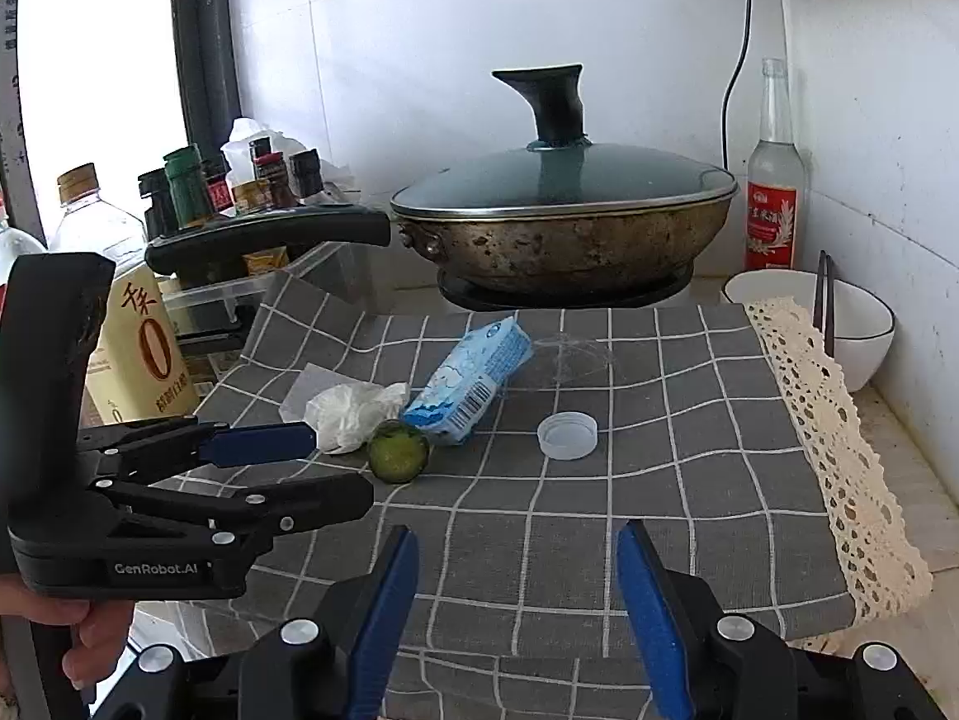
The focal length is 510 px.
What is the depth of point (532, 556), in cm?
19.2
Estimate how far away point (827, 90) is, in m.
0.370
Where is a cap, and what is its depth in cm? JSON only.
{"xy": [567, 436], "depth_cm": 26.3}
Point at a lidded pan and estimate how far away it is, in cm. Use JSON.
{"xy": [558, 231], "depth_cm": 31.4}
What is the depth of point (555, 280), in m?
0.355
